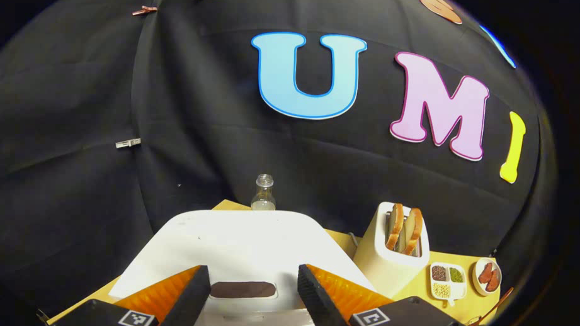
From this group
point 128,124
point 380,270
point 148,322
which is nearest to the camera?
point 148,322

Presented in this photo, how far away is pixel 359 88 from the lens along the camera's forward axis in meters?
0.487

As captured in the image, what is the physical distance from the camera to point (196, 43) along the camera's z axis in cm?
51.1

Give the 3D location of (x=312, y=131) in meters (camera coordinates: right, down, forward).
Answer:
(0.065, -0.098, 0.553)

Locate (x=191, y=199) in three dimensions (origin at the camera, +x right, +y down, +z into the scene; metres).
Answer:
(-0.406, 0.169, 0.746)

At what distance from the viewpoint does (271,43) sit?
0.482 metres

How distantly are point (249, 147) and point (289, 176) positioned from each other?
0.522 ft

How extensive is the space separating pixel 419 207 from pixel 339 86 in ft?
1.578

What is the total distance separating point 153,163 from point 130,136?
163mm

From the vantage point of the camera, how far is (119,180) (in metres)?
0.582

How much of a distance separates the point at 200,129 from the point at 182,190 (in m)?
0.312

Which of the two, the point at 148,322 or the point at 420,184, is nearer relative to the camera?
the point at 148,322

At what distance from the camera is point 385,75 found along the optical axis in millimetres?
455

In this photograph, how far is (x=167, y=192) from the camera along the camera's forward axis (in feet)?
2.368

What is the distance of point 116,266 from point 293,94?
107.5 centimetres

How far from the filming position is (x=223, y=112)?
1.923ft

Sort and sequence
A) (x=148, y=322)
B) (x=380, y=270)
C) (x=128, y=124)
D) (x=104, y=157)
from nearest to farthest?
(x=148, y=322) → (x=380, y=270) → (x=104, y=157) → (x=128, y=124)

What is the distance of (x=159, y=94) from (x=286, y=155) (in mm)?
539

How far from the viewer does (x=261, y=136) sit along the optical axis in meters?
0.589

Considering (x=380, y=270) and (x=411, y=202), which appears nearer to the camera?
(x=380, y=270)

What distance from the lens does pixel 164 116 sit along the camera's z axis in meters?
0.631

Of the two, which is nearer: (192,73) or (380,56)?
(380,56)

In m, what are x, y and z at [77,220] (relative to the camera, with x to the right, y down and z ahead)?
(-0.766, 0.218, 0.392)
